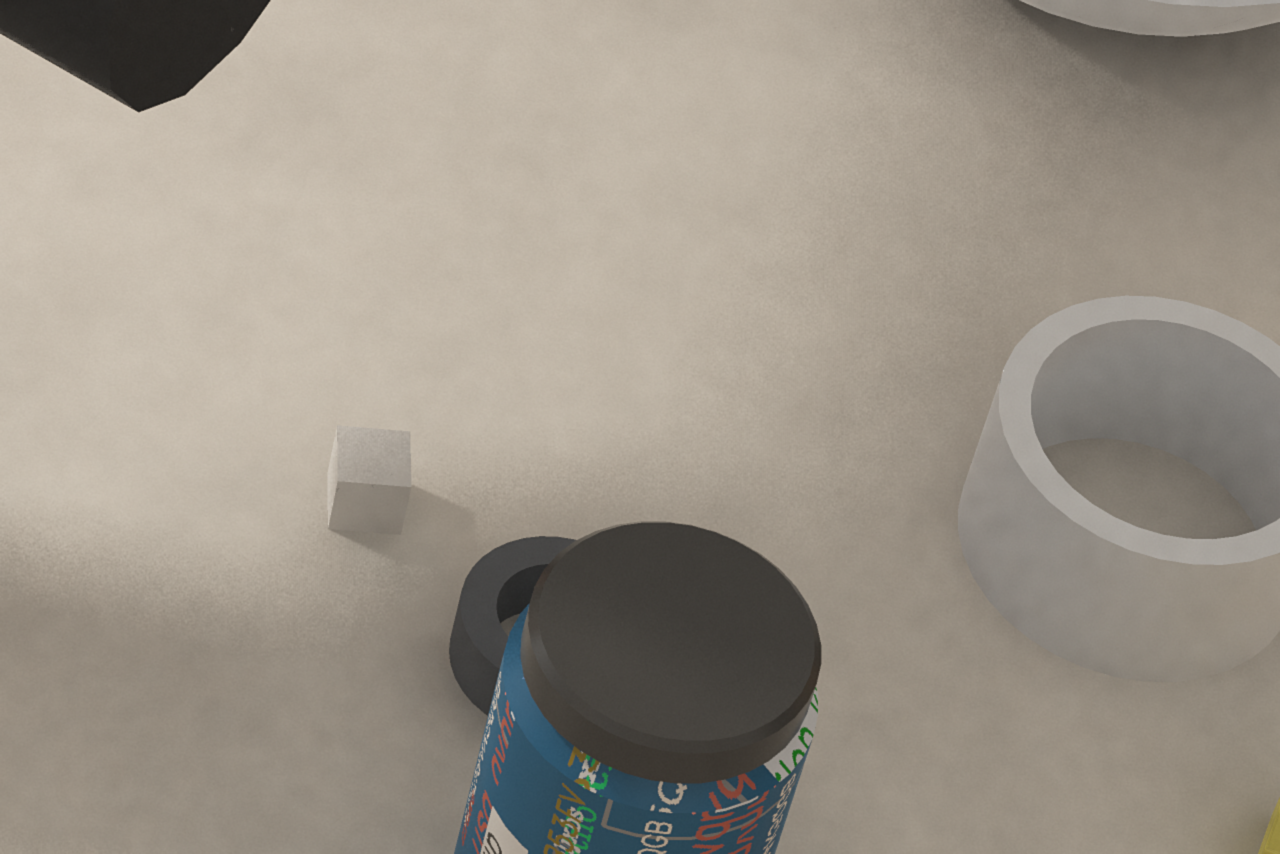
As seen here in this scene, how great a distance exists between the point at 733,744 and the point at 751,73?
37.0 cm

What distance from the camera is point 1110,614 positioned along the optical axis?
1.32 meters

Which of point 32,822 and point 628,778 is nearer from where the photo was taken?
point 628,778

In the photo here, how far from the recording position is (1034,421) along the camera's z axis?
1367mm

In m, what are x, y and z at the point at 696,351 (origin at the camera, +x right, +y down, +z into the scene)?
(0.015, -0.020, 1.386)

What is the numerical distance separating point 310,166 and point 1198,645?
27.9 centimetres

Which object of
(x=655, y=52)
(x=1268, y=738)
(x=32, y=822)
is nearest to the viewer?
(x=32, y=822)

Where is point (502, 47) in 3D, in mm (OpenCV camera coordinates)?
(-39, -108, 1451)

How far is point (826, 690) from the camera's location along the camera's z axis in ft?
4.31

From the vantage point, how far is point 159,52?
1.16 meters

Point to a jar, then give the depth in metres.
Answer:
[648, 702], 1.137 metres

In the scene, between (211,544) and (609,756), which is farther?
(211,544)

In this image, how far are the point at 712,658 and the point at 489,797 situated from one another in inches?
2.66

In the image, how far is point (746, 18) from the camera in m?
1.48

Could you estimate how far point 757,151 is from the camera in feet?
4.73

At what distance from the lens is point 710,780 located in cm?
114.1

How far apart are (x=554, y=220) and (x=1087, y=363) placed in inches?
6.11

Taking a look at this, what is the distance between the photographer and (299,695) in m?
1.28
